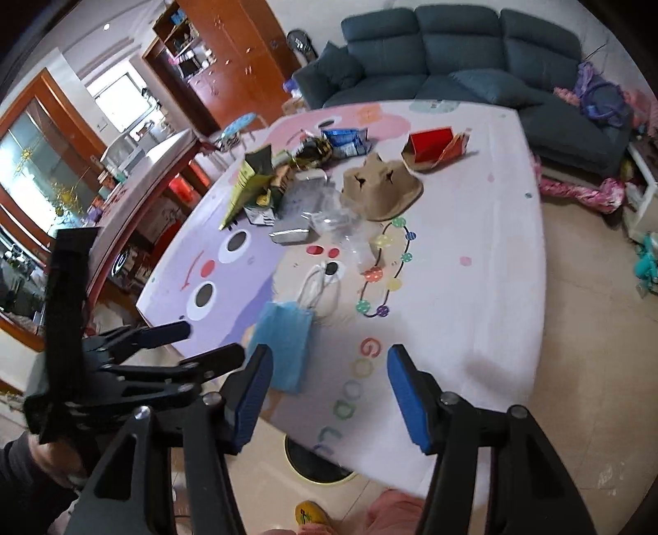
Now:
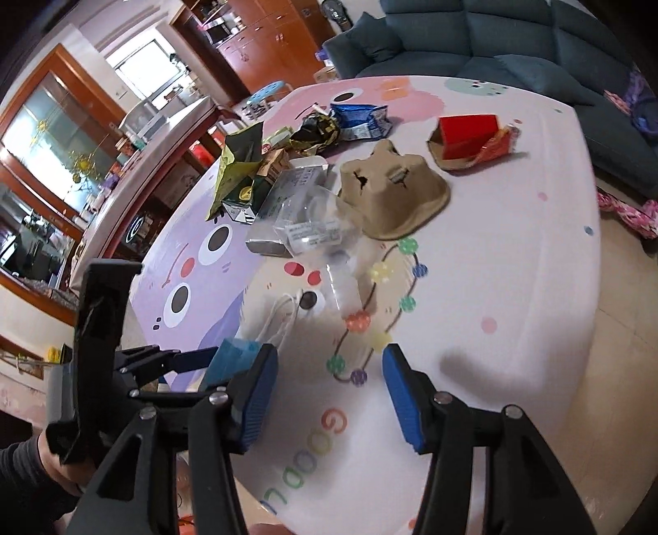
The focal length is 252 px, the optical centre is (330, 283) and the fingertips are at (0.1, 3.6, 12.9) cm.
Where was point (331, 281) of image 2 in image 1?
[347, 251]
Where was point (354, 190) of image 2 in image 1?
[355, 189]
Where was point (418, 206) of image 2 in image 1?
[401, 196]
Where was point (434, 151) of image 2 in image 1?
[407, 159]
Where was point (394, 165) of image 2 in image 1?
[383, 168]
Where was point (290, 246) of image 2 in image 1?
[315, 228]
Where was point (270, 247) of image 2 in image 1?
[294, 236]
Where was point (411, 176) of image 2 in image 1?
[395, 175]
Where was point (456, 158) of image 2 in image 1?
[424, 161]
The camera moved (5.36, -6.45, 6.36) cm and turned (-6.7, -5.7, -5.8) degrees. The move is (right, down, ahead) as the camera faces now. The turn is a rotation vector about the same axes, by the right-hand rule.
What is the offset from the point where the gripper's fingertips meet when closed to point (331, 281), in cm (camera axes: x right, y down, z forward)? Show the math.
In image 1: (347, 251)
Lens distortion: small
With the camera's turn undone = (347, 251) rotated by (6.7, 5.7, 5.8) degrees = (378, 223)
Shift in y = 223 - 281 = -58 px
Pixels from centre = 223 - 283 = -60 px
Depth = (focal length × move down - pixels from centre × move ahead) / shift = (252 × (-6.45) - (-60) × 6.36) / (-58) = (-1625.4 - (-381.6)) / (-58) = -1243.8 / (-58) = 21.4 cm
Right of the camera = (x - centre x) × depth / focal length = (331 - 330) × 21.4 / 252 = 0.1 cm
Down from the camera = (y - centre y) × depth / focal length = (281 - 283) × 21.4 / 252 = -0.2 cm
Offset = (right, down, depth) - fingertips = (0.1, -0.2, 21.4) - (0.1, 3.6, 12.9) = (0.0, -3.8, 8.5) cm
Would the fingertips close on that exact spot? no
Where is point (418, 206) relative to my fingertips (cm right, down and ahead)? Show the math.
In image 1: (401, 196)
Lens distortion: too large to triangulate
Estimated depth ≈ 21.2 cm
Right of the camera ≈ 8.0 cm
Down from the camera ≈ -7.0 cm
Offset = (right, down, depth) - fingertips = (8.0, -7.0, 21.2) - (0.1, 3.6, 12.9) = (7.9, -10.6, 8.3) cm
Would the fingertips close on that exact spot? no
